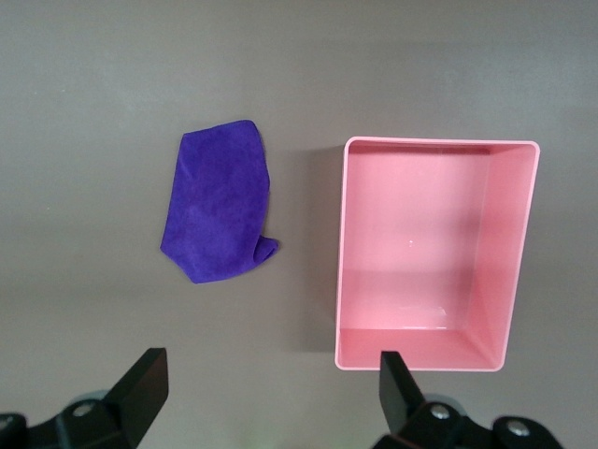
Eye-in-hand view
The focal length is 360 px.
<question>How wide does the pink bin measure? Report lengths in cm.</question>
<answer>25.1 centimeters</answer>
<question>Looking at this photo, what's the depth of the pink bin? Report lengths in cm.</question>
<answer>56.1 centimeters</answer>
